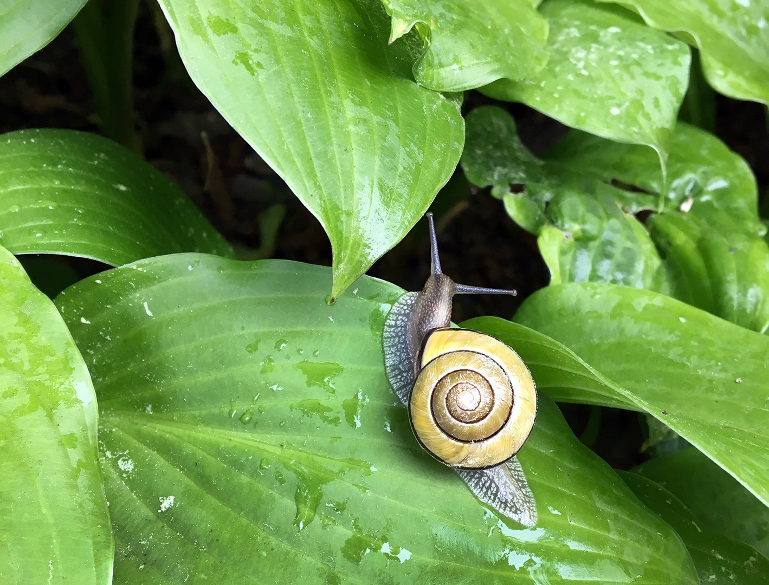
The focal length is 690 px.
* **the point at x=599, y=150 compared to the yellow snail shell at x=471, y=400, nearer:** The yellow snail shell at x=471, y=400
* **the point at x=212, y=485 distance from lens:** 0.100 m
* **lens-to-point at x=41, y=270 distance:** 0.148 m
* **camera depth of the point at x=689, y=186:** 0.142 m
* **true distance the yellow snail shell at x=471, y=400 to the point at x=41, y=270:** 0.098 m
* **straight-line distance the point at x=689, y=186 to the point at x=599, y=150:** 0.020 m
